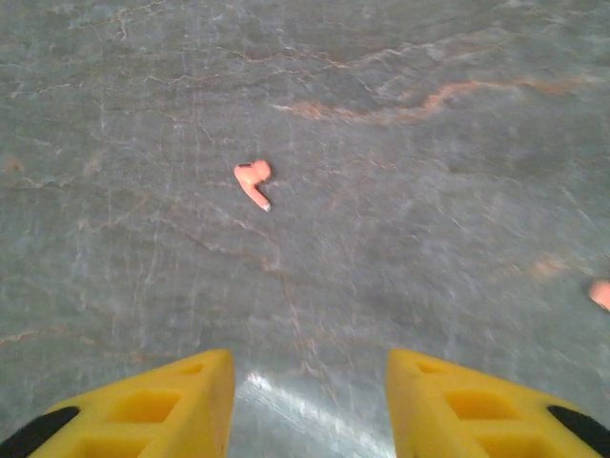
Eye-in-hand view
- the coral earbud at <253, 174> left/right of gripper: left
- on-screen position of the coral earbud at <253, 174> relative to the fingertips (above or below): above
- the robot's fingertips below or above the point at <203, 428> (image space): above
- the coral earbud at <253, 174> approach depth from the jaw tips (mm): 158
